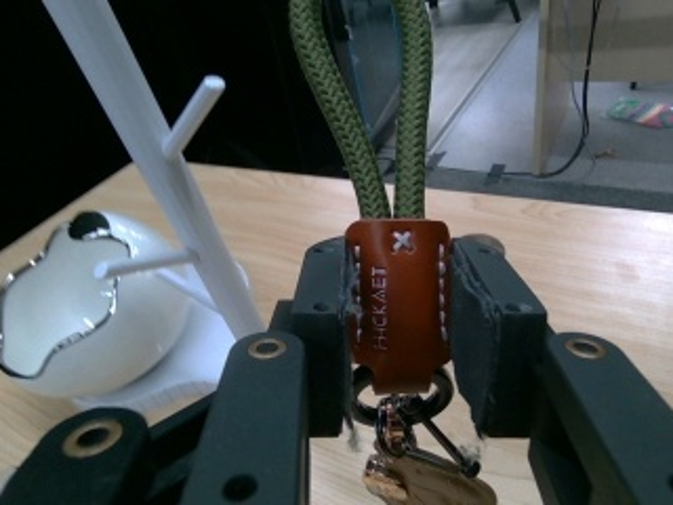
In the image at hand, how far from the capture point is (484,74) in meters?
2.250

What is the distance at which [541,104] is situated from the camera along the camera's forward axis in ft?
4.545

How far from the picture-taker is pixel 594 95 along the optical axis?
6.088ft

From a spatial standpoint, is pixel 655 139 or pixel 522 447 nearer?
pixel 522 447

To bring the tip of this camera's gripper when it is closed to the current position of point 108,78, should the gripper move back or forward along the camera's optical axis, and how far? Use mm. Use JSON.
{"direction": "forward", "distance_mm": 66}

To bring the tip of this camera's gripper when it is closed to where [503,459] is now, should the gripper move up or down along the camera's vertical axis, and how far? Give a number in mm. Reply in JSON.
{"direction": "down", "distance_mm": 110}

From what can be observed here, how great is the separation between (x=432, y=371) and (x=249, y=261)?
0.366 m

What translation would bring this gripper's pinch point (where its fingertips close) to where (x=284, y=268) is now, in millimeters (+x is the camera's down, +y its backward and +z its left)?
(8, -313, 62)

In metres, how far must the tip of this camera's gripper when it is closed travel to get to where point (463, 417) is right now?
0.198

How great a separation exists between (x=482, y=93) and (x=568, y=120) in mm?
475

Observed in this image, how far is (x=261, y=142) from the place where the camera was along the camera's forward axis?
153.2 cm

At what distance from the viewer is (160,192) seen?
0.691 feet

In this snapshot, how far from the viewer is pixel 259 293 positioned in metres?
0.408

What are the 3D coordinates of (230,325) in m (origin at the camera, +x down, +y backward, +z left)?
(0.042, -0.269, 0.061)

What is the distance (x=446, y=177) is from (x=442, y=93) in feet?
2.467

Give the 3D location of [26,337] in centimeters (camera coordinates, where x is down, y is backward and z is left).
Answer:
(6.3, -34.8, 22.8)

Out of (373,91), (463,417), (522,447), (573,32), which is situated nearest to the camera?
(522,447)

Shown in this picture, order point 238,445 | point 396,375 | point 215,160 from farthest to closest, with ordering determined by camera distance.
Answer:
1. point 215,160
2. point 396,375
3. point 238,445

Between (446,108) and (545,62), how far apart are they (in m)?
0.796

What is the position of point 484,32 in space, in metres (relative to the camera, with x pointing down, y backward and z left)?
(-1.327, -2.696, -0.894)

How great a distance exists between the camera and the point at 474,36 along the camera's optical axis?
269.3 centimetres

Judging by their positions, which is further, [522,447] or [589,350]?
[522,447]

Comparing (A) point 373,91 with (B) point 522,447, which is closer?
(B) point 522,447

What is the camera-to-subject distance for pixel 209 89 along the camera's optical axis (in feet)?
0.544

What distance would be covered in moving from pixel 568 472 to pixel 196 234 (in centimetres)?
19.3

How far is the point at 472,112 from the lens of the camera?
1975mm

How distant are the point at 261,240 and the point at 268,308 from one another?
9.8cm
